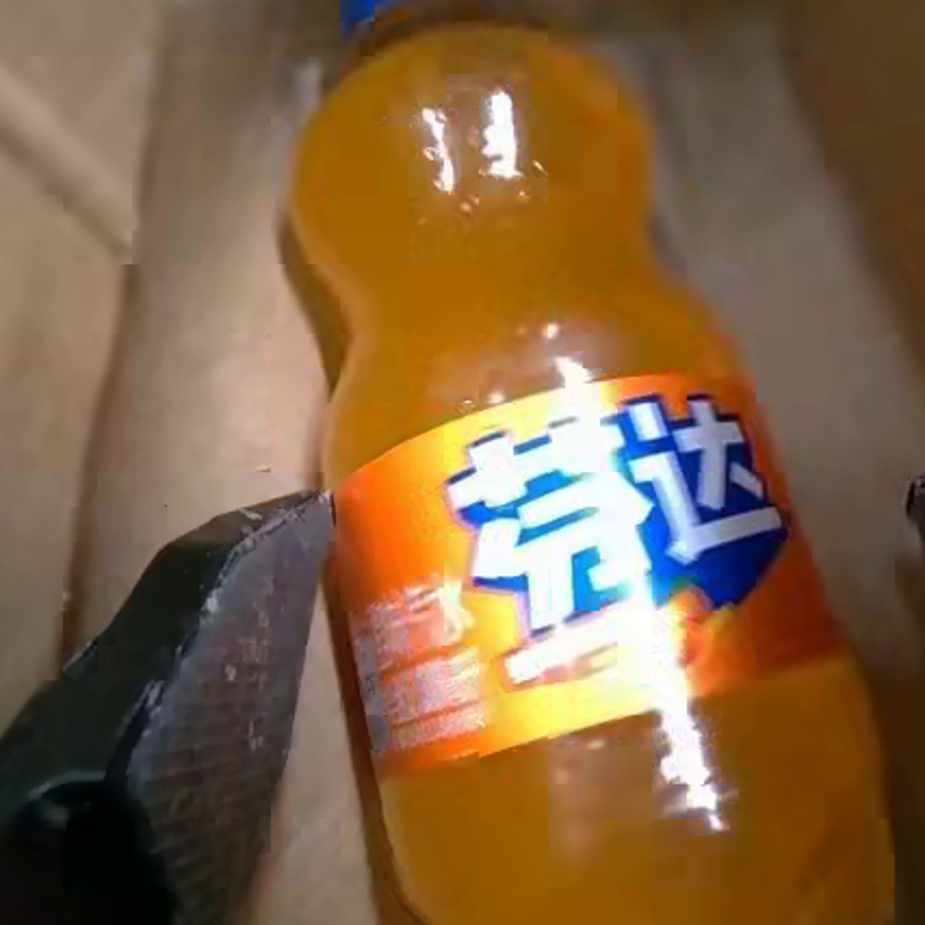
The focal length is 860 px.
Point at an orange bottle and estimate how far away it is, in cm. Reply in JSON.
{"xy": [622, 731], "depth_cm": 8.2}
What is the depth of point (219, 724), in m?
0.071
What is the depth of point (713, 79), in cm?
16.3
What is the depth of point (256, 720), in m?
0.079
